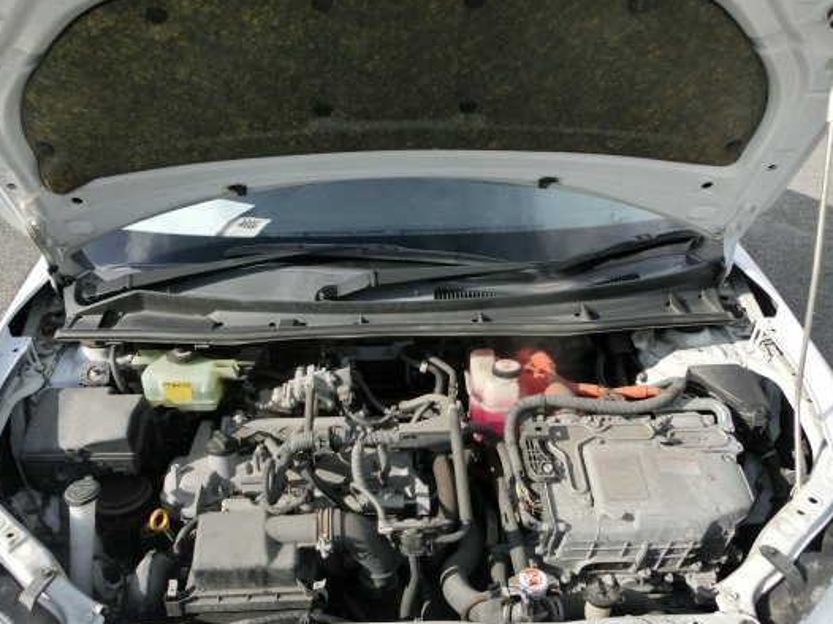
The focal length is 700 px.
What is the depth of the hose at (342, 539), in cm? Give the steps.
Endpoints: (267, 517), (394, 576)
True span ≈ 20.7 cm
Span in the image = sqrt((394 - 267)^2 + (576 - 517)^2) = 140 px
Depth = focal length * true span / span in the image = 700 * 20.7 / 140 = 103.5 cm
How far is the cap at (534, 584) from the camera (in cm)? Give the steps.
Endpoints: (516, 582), (552, 582)
True span ≈ 4.7 cm
Span in the image = 552 - 516 = 36 px
Depth = focal length * true span / span in the image = 700 * 4.7 / 36 = 91.4 cm
